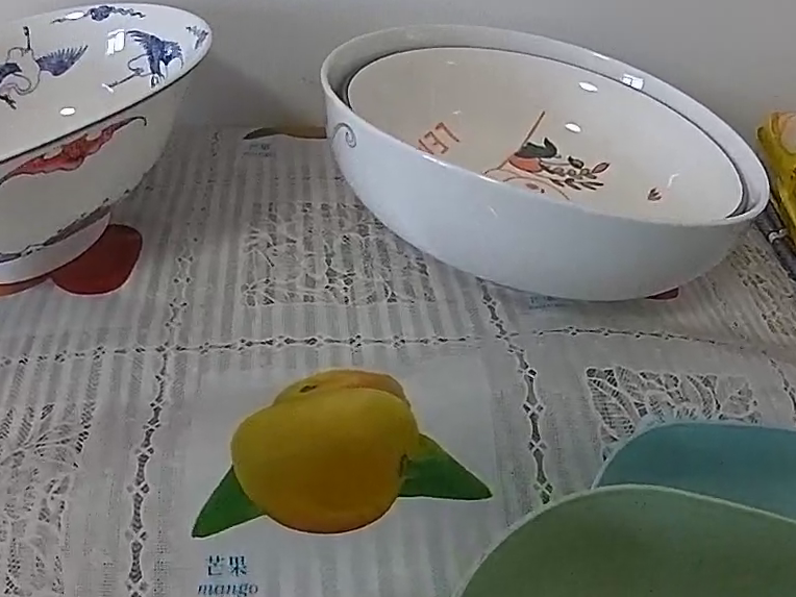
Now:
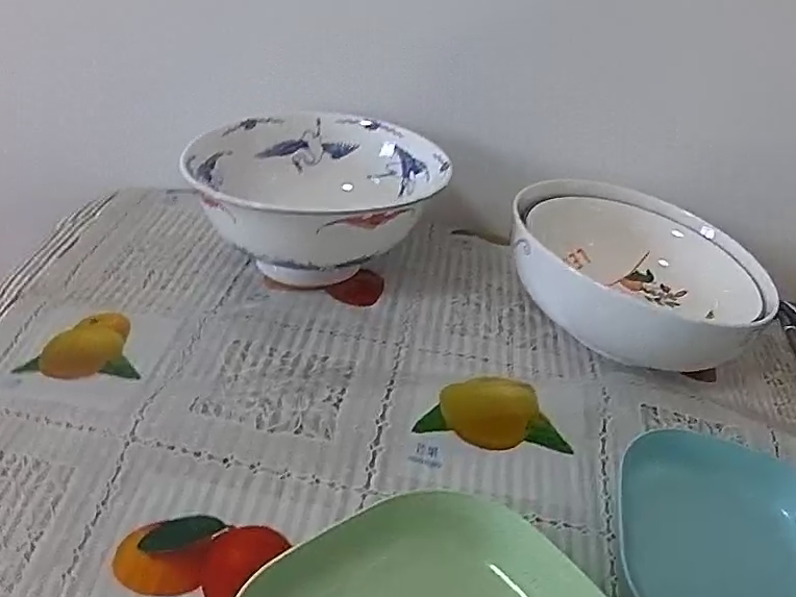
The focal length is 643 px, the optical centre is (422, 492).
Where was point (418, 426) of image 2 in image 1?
[202, 523]
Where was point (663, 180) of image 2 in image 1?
[548, 13]
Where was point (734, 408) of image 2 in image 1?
[718, 341]
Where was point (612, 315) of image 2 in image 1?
[513, 227]
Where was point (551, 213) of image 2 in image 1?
[386, 78]
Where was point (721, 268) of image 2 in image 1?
[665, 131]
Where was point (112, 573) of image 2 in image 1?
out of view
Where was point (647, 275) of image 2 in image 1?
[547, 147]
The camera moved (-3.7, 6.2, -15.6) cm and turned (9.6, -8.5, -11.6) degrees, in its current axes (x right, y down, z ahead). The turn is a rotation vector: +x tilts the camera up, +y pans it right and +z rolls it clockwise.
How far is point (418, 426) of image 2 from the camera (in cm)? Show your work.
In image 1: (202, 523)
Lens distortion: too large to triangulate
Estimated depth ≈ 33.4 cm
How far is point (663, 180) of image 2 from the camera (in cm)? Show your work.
In image 1: (548, 13)
Lens distortion: too large to triangulate
Estimated depth ≈ 46.7 cm
